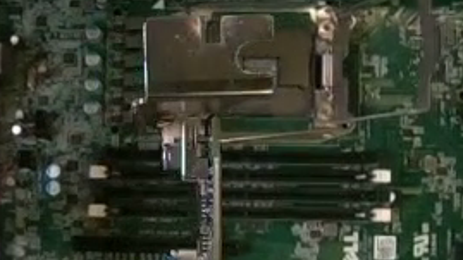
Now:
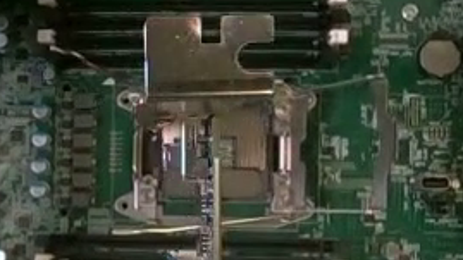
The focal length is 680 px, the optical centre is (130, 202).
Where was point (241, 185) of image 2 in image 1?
[285, 102]
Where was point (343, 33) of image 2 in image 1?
out of view
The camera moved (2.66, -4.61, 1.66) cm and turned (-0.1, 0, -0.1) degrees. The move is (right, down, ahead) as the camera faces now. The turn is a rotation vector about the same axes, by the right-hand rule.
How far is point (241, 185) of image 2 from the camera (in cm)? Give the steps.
Match in image 1: (285, 102)
Lens distortion: small
Corrected for the turn = (285, 102) rotated by (0.1, 0, 0.1) degrees = (285, 101)
Shift in y = 101 - 185 = -84 px
Pixels from centre = 101 - 202 = -101 px
Depth = (focal length * move down - pixels from centre * move ahead) / shift = (680 * (-4.61) - (-101) * 1.66) / (-84) = (-3134.8 - (-167.66)) / (-84) = -2967.14 / (-84) = 35.3 cm
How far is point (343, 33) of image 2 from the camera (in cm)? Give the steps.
Match in image 1: out of view, so can't triangulate
Estimated depth ≈ 33.1 cm
